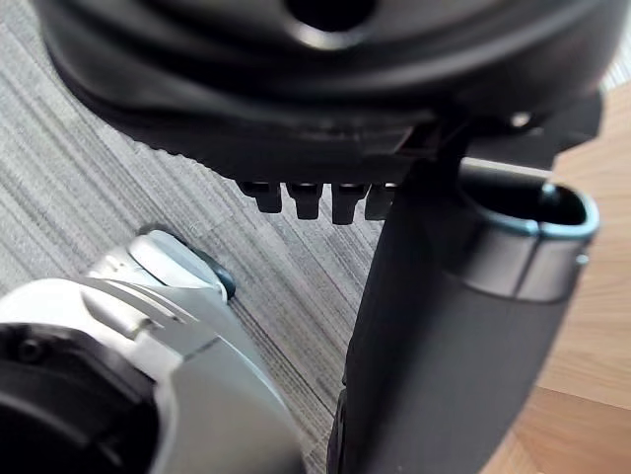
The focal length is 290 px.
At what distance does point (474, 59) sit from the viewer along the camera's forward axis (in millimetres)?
36

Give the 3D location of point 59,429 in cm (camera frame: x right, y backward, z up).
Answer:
(-6.8, -7.4, -4.5)

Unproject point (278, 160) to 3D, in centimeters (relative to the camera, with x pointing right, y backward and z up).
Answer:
(-1.0, -6.0, 1.9)

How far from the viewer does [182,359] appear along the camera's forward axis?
11.8 cm

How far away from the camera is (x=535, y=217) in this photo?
0.135 ft

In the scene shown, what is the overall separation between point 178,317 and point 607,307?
48.8 cm

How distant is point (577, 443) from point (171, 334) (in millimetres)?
717

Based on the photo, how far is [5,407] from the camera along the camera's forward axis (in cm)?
7.1

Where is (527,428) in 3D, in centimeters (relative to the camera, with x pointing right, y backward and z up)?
(42.2, -61.7, -37.0)

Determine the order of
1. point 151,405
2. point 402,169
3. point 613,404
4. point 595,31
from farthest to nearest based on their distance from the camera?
point 613,404 → point 151,405 → point 402,169 → point 595,31

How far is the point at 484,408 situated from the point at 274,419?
11.4 centimetres

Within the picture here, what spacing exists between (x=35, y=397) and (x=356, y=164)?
0.10 meters

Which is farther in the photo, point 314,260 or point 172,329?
point 314,260

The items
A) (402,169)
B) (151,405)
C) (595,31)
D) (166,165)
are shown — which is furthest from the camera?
(166,165)

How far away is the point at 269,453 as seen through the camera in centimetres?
11.7

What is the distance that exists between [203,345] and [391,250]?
125mm

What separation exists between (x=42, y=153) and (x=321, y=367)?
2.038ft

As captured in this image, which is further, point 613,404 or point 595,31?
point 613,404

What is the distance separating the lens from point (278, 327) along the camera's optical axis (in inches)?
23.25

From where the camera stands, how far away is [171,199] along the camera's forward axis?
540 mm

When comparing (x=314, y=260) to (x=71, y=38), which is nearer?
(x=71, y=38)

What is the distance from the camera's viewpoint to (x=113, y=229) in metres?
0.50

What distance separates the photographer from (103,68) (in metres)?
0.04
